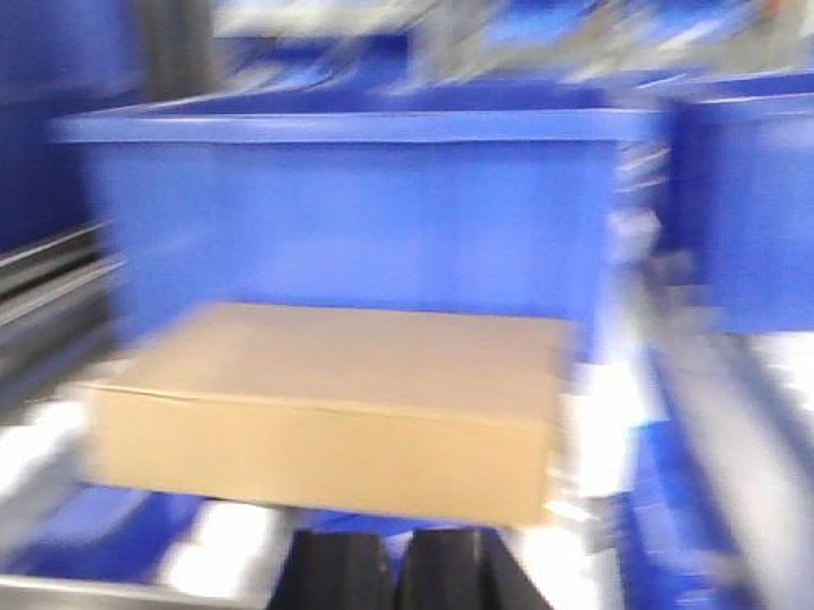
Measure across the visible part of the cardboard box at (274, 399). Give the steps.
True span ~ 22.4 cm
Edges: (90, 383), (557, 424)
Span in the image = sqrt((557 - 90)**2 + (424 - 383)**2) = 469 px
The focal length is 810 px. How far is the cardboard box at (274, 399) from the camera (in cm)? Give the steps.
Depth = focal length * true span / span in the image = 810 * 22.4 / 469 = 38.7 cm
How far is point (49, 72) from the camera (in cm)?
86.2
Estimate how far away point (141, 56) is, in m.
0.952
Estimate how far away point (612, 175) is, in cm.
45.0
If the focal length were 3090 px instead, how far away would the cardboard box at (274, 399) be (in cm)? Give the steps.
Depth = focal length * true span / span in the image = 3090 * 22.4 / 469 = 147.6 cm
